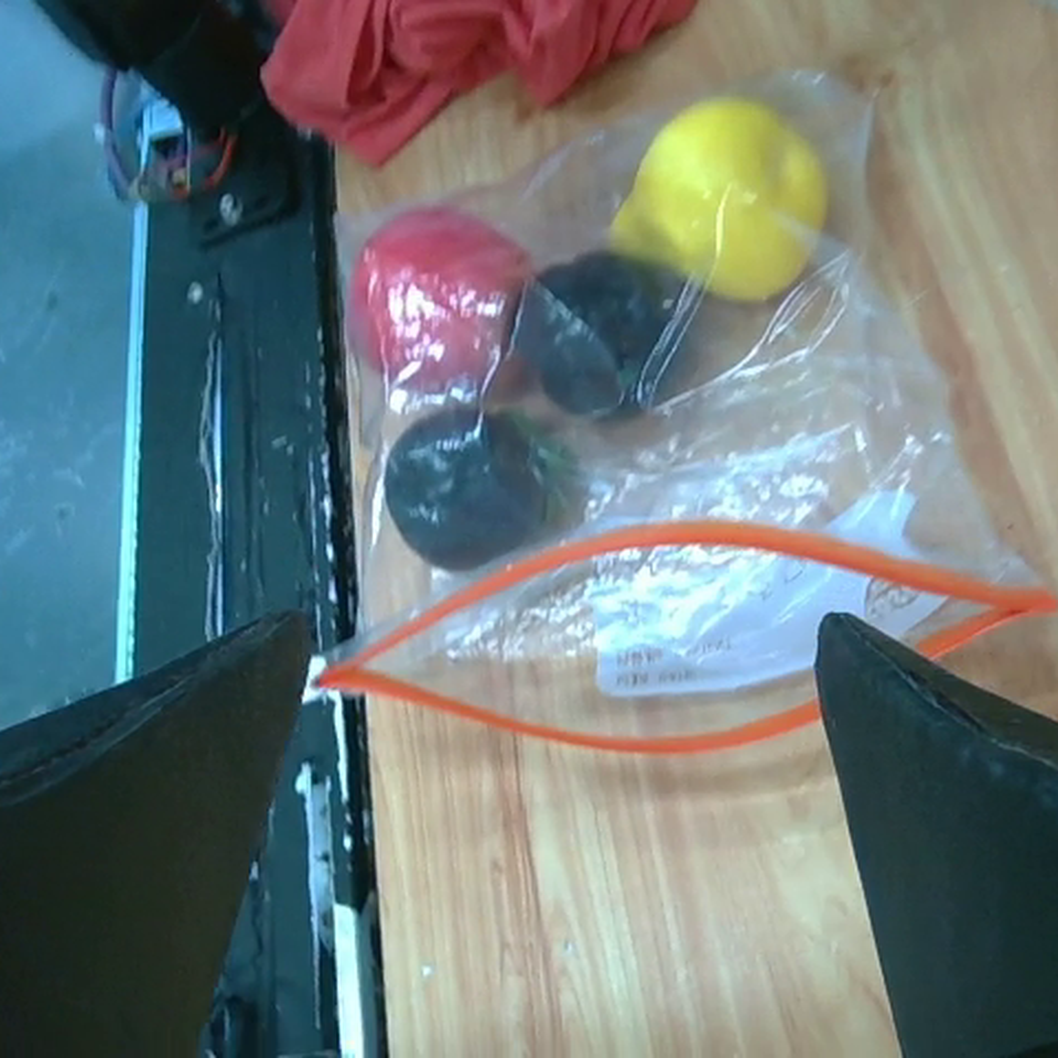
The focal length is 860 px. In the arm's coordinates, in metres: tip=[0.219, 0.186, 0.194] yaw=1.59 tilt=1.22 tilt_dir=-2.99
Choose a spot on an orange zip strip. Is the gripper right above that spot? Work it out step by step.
Orange zip strip: pixel (765, 728)
Going straight down, the gripper lands at: (738, 732)
Gap right in the image ≈ 0.010 m
Gap up in the image ≈ 0.001 m
Image right, in the arm's axes = (cos(yaw), sin(yaw)) = (cos(1.59), sin(1.59)) = (-0.019, 1.000)
Image up, in the arm's axes = (-sin(yaw), cos(yaw)) = (-1.000, -0.019)
Move = gap right × image right + gap up × image up = 0.010 × (-0.019, 1.000) + 0.001 × (-1.000, -0.019) = (-0.001, 0.010) m
Goal = tip + move = (0.219, 0.186) + (-0.001, 0.010) = (0.218, 0.196) m
Distance to move = √((-0.001)² + 0.010²) = 0.010 m
Lined up (within 0.02 m)? 0.010 < 0.02, so yes
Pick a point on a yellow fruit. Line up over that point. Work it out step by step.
Yellow fruit: pixel (726, 203)
Going straight down, the gripper lands at: (738, 732)
Gap right in the image ≈ 0.016 m
Gap up in the image ≈ 0.179 m
Image right, in the arm's axes = (cos(yaw), sin(yaw)) = (cos(1.59), sin(1.59)) = (-0.019, 1.000)
Image up, in the arm's axes = (-sin(yaw), cos(yaw)) = (-1.000, -0.019)
Move = gap right × image right + gap up × image up = 0.016 × (-0.019, 1.000) + 0.179 × (-1.000, -0.019) = (-0.179, 0.013) m
Goal = tip + move = (0.219, 0.186) + (-0.179, 0.013) = (0.040, 0.199) m
Distance to move = √((-0.179)² + 0.013²) = 0.179 m
Lined up already (within 0.02 m)? 0.179 ≥ 0.02, so no
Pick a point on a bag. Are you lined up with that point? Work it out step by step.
Bag: pixel (657, 428)
Going straight down, the gripper lands at: (738, 732)
Gap right in the image ≈ -0.028 m
Gap up in the image ≈ 0.125 m
Image right, in the arm's axes = (cos(yaw), sin(yaw)) = (cos(1.59), sin(1.59)) = (-0.019, 1.000)
Image up, in the arm's axes = (-sin(yaw), cos(yaw)) = (-1.000, -0.019)
Move = gap right × image right + gap up × image up = -0.028 × (-0.019, 1.000) + 0.125 × (-1.000, -0.019) = (-0.124, -0.030) m
Goal = tip + move = (0.219, 0.186) + (-0.124, -0.030) = (0.095, 0.156) m
Distance to move = √((-0.124)² + (-0.030)²) = 0.128 m
Lined up (within 0.02 m)? 0.128 ≥ 0.02, so no
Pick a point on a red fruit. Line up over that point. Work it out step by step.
Red fruit: pixel (437, 276)
Going straight down, the gripper lands at: (738, 732)
Gap right in the image ≈ -0.094 m
Gap up in the image ≈ 0.165 m
Image right, in the arm's axes = (cos(yaw), sin(yaw)) = (cos(1.59), sin(1.59)) = (-0.019, 1.000)
Image up, in the arm's axes = (-sin(yaw), cos(yaw)) = (-1.000, -0.019)
Move = gap right × image right + gap up × image up = -0.094 × (-0.019, 1.000) + 0.165 × (-1.000, -0.019) = (-0.163, -0.097) m
Goal = tip + move = (0.219, 0.186) + (-0.163, -0.097) = (0.056, 0.089) m
Distance to move = √((-0.163)² + (-0.097)²) = 0.190 m
Lined up already (within 0.02 m)? 0.190 ≥ 0.02, so no
